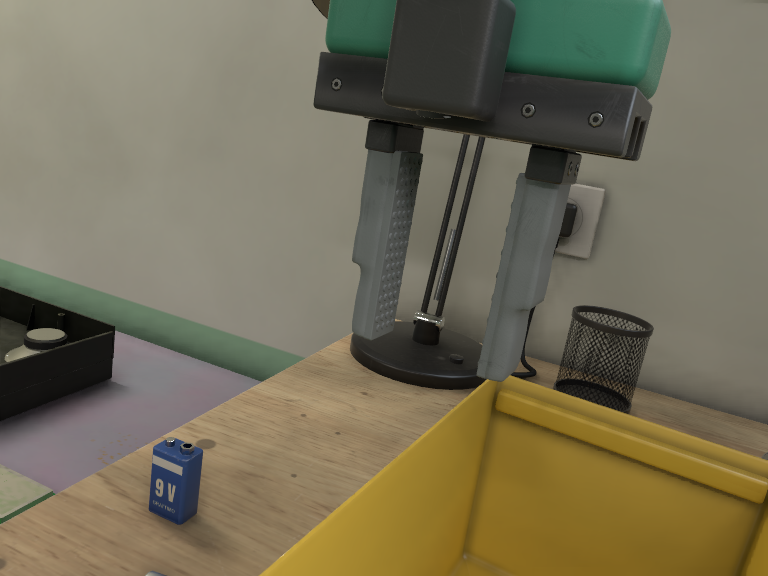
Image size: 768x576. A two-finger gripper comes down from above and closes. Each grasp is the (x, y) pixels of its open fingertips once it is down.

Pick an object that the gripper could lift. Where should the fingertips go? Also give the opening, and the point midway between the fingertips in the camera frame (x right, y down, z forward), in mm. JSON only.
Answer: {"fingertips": [[138, 510], [208, 467]], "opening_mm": 60, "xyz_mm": [-128, 123, 384]}

